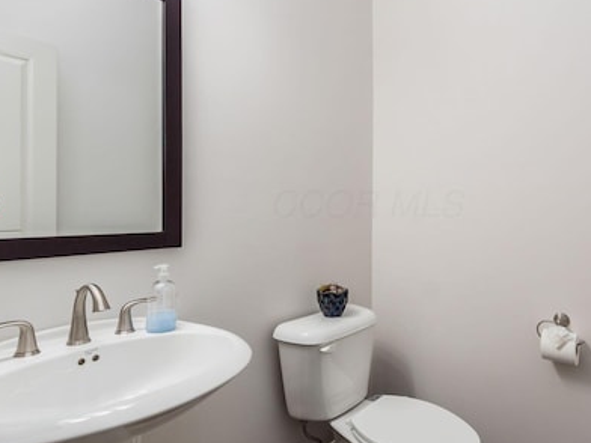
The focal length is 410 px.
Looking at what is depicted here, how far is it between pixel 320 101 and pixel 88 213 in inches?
36.8

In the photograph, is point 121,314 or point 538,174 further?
point 538,174

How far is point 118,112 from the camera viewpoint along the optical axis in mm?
1188

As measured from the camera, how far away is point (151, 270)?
48.8 inches

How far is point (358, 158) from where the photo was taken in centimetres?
184

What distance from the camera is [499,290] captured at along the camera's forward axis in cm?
150

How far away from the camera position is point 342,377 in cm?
147

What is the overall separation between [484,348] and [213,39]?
1505mm

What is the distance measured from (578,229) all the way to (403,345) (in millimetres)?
909

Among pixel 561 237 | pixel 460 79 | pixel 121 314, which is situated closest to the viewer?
pixel 121 314

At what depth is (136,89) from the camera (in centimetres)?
121

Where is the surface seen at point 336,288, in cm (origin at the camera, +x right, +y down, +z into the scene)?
(17, 25, 156)

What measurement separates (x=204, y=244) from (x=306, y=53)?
0.84m

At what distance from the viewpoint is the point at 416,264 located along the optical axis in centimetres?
176

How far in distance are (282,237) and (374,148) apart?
689 millimetres

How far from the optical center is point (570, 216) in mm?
1305

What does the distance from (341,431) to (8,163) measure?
1.21 m

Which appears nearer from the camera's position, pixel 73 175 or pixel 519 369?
pixel 73 175

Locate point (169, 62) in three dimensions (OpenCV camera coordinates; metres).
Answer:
(-0.35, -0.46, 1.23)

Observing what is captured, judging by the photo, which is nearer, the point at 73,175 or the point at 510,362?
the point at 73,175

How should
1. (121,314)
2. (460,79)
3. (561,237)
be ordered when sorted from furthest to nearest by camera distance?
(460,79), (561,237), (121,314)

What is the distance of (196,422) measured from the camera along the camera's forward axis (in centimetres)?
133

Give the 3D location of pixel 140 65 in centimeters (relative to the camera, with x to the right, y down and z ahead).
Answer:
(-41, -44, 121)
